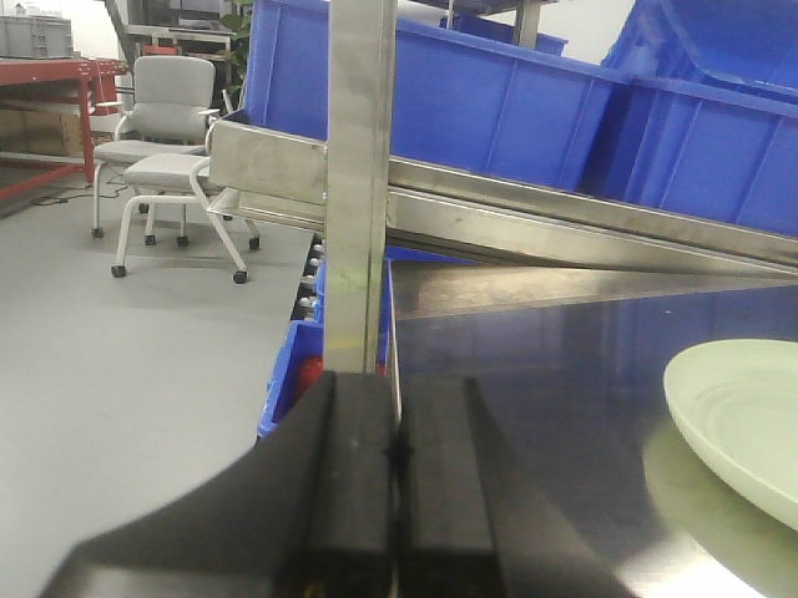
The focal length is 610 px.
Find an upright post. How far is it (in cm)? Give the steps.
Pixel: (359, 187)
Opposite edges: (327, 185), (387, 186)
Size in pixels = √((387 - 327)² + (186 - 185)²) = 60 px
Actual size ≈ 6.1 cm
Distance from the camera = focal length × actual size / size in pixels = 610 × 6.1 / 60 = 62.0 cm
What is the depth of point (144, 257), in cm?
257.5
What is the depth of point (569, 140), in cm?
79.6
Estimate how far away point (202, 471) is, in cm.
135.7
